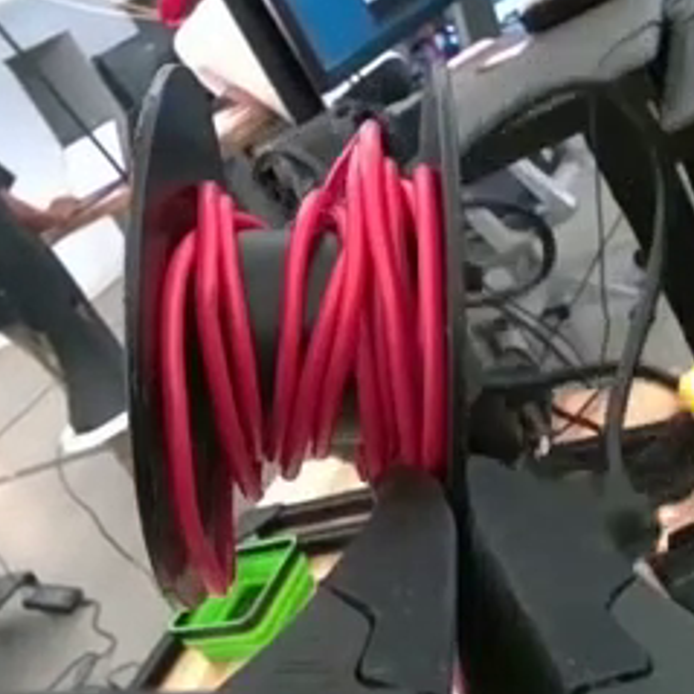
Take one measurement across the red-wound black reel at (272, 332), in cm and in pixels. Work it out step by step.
Physical size ~ 3.8 cm
Opposite edges: (130, 336), (461, 329)
Size in pixels = sqrt((461 - 130)**2 + (336 - 329)**2) = 331 px
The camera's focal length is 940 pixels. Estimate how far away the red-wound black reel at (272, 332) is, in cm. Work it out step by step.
Distance = focal length * physical size / size in pixels = 940 * 3.8 / 331 = 10.8 cm
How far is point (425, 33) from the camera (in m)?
1.239
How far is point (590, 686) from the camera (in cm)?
6.0
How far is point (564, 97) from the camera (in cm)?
105.7
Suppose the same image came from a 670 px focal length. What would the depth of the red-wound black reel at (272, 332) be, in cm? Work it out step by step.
Distance = focal length * physical size / size in pixels = 670 * 3.8 / 331 = 7.7 cm
